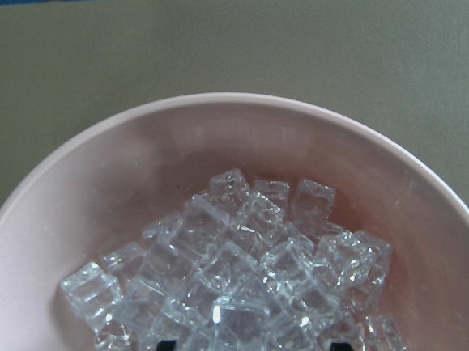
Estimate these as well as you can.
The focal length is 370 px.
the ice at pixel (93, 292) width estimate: 27 mm.
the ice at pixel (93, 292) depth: 188 mm.
